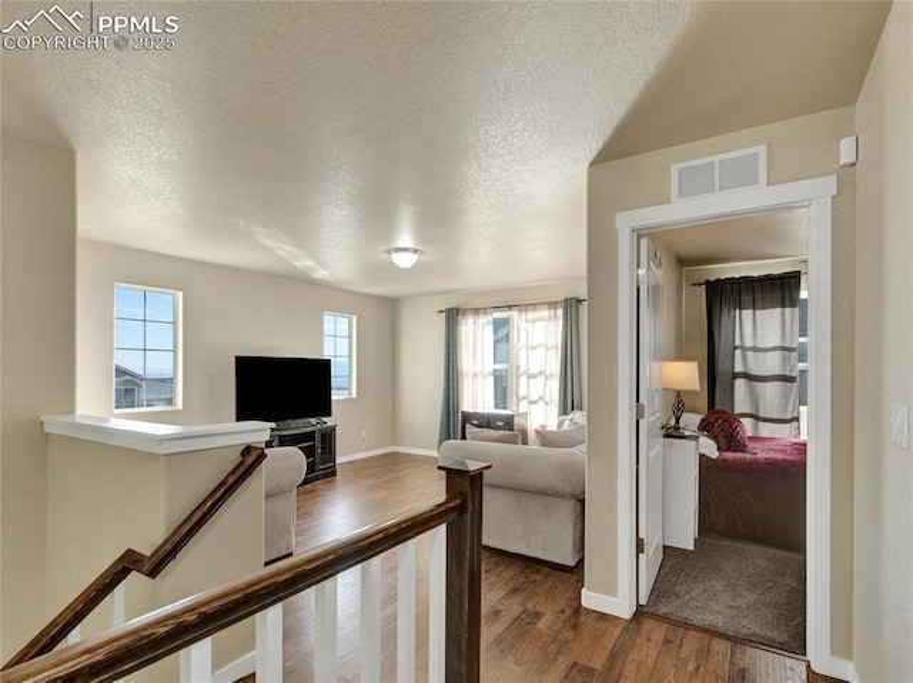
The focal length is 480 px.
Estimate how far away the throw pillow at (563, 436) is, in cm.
368.8
